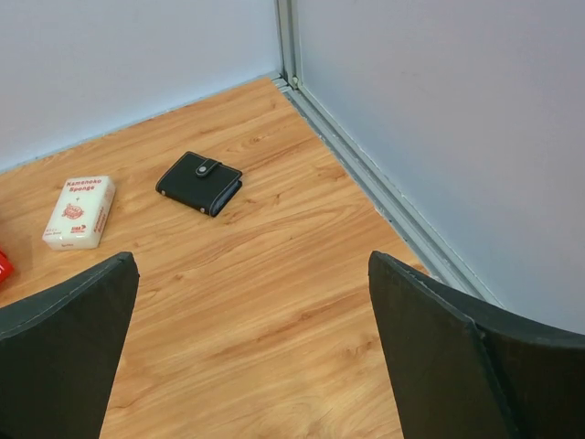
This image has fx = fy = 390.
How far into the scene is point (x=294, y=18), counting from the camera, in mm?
652 millimeters
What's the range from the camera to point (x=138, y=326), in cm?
42.8 centimeters
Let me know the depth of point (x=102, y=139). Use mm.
639 millimeters
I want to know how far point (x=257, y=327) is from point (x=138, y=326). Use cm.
13.6 centimeters
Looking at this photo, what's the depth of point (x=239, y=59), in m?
0.690 meters
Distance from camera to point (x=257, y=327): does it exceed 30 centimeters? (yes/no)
Yes
